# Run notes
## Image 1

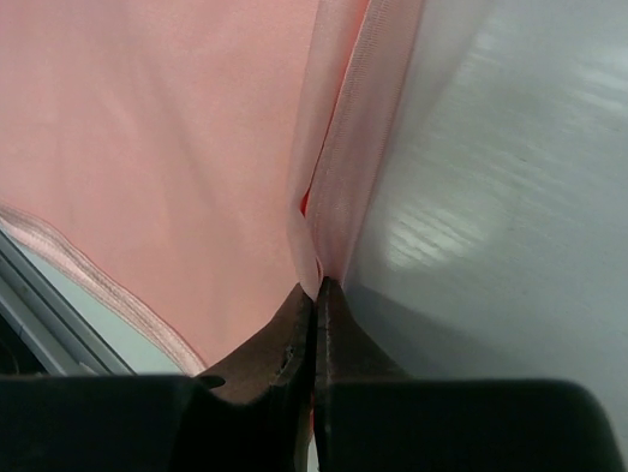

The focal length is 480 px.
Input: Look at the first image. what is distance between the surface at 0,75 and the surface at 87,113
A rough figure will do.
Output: Approx. 0.08 metres
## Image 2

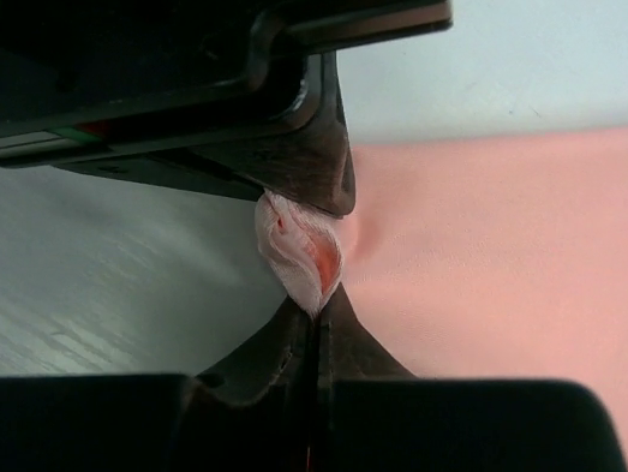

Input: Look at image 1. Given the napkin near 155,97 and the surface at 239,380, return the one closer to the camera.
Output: The surface at 239,380
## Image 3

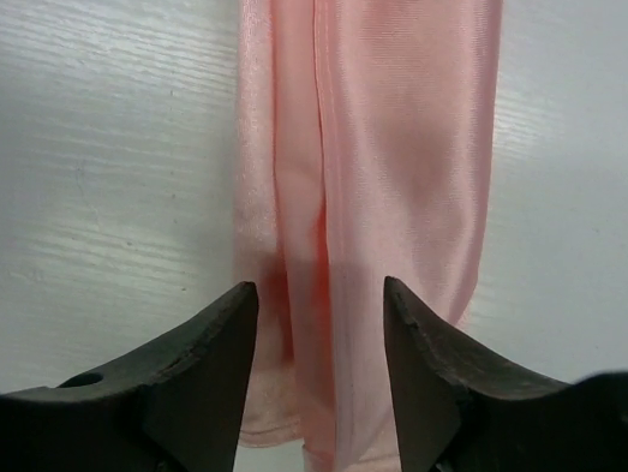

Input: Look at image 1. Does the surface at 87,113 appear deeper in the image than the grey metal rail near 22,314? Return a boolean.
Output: False
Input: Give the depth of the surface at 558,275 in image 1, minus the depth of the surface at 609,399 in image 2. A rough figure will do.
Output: -0.07 metres
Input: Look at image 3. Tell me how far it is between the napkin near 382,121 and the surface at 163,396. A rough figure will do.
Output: Approx. 0.12 metres
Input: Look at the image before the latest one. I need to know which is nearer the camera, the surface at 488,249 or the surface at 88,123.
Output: The surface at 88,123
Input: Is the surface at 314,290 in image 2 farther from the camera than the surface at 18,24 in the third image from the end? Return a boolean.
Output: False
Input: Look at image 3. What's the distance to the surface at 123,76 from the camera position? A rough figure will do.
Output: Approx. 0.16 metres
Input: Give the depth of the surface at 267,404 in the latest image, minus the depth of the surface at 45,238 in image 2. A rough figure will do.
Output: 0.04 metres
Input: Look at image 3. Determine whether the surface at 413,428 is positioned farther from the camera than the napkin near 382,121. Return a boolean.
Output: False
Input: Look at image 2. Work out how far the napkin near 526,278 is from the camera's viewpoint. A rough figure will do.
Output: Approx. 0.17 metres
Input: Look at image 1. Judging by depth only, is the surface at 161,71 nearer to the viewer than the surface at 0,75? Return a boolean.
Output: True
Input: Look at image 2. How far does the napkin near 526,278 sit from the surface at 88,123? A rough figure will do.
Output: Approx. 0.15 metres
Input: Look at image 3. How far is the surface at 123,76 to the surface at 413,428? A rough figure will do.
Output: Approx. 0.14 metres
